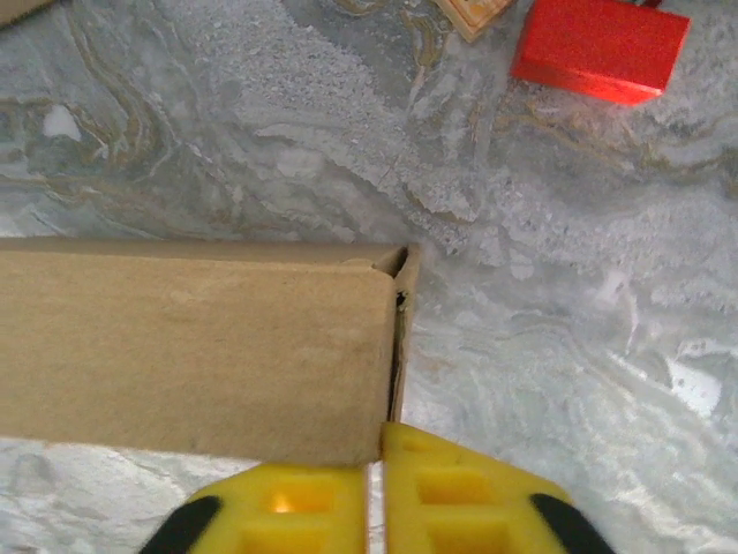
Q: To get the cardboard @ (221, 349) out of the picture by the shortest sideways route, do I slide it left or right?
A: left
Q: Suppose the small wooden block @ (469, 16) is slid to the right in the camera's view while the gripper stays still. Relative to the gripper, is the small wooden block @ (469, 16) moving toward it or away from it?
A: away from it
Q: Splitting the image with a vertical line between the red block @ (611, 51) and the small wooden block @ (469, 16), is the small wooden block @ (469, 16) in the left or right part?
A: left
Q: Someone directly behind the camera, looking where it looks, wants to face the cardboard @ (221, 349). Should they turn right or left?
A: left
